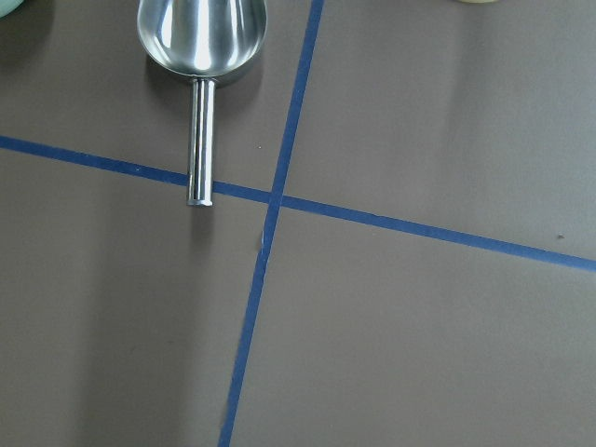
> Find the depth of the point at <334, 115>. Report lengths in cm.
~37.2cm.
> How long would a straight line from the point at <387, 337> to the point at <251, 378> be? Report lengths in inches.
~4.9in.
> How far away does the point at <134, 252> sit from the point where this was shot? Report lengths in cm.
~36.3cm.
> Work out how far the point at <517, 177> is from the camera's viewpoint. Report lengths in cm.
~38.4cm.
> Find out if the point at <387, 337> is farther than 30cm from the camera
Yes.
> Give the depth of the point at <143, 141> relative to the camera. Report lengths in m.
~0.361m.
